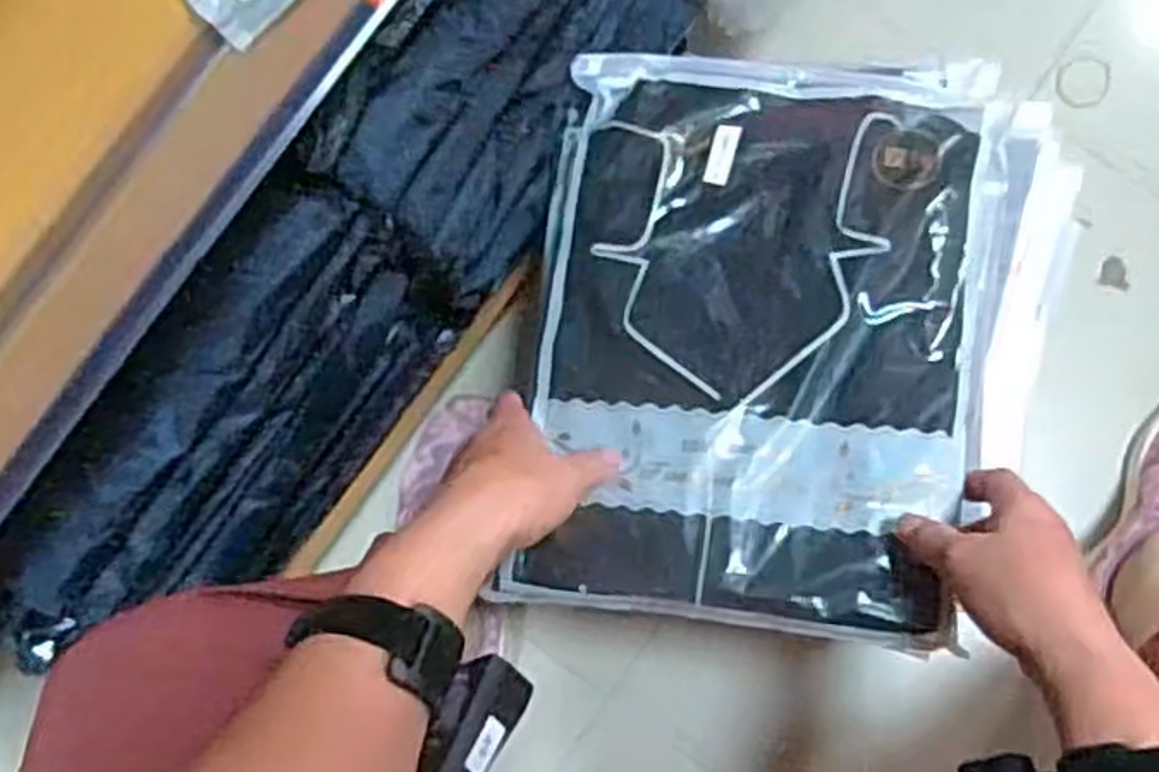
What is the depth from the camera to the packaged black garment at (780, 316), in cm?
61.0
